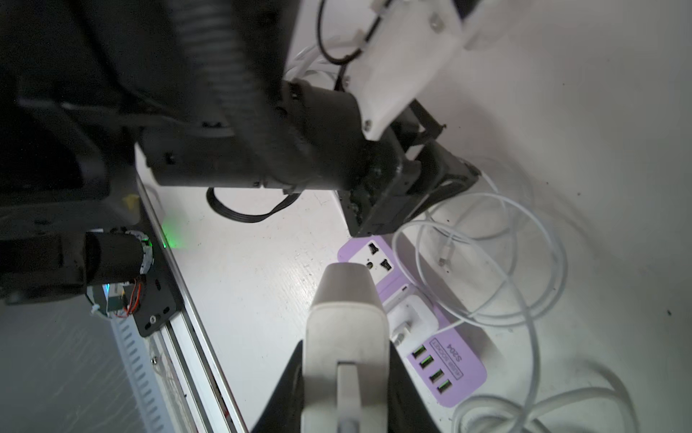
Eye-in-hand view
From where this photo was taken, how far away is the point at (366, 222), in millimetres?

148 mm.

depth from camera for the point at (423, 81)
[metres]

0.114 m.

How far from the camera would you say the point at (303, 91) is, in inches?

4.9 in.

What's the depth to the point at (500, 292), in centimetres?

23.1 cm.

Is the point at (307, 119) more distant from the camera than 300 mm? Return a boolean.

False

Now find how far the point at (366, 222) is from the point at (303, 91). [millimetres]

76 mm.

